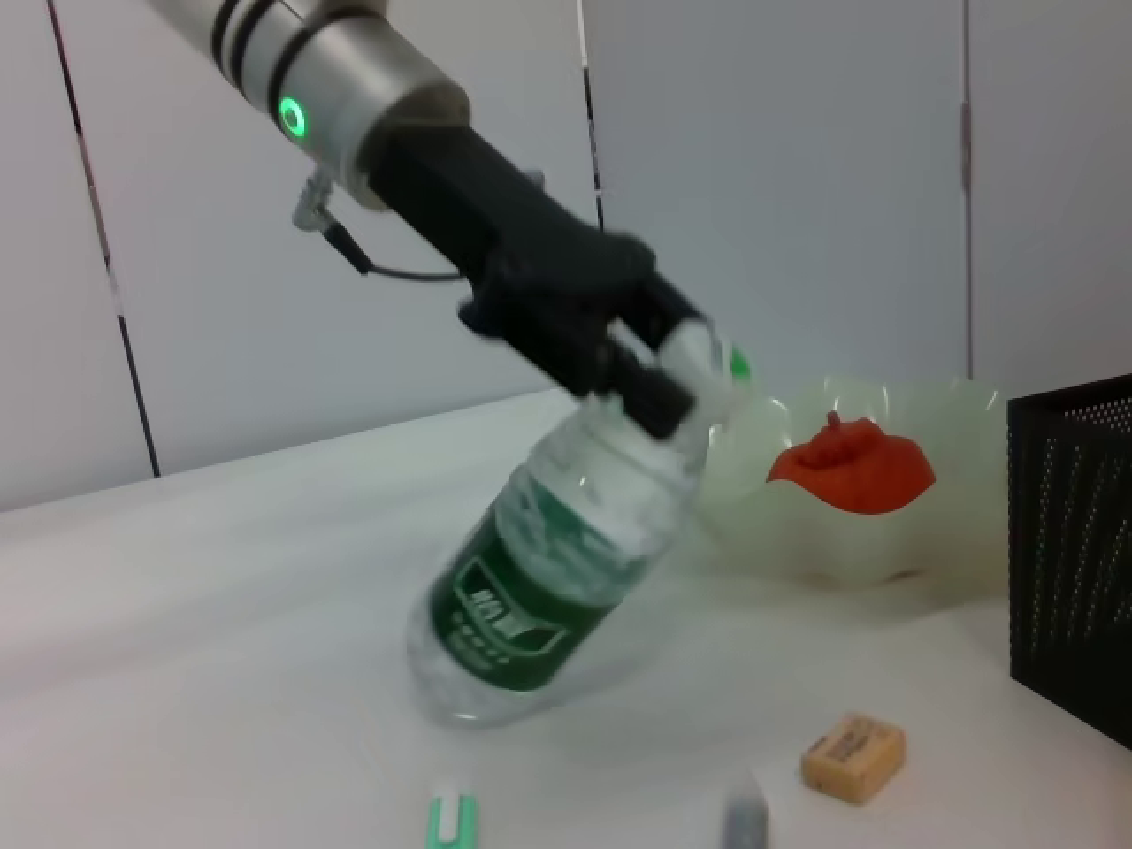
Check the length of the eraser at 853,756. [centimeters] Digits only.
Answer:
3
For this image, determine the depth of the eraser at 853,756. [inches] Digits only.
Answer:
14
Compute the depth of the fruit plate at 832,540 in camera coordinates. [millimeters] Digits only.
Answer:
471
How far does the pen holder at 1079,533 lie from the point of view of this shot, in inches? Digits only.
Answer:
14
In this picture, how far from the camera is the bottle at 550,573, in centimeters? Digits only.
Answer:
36
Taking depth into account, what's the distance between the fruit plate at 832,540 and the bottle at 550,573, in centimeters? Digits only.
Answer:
16
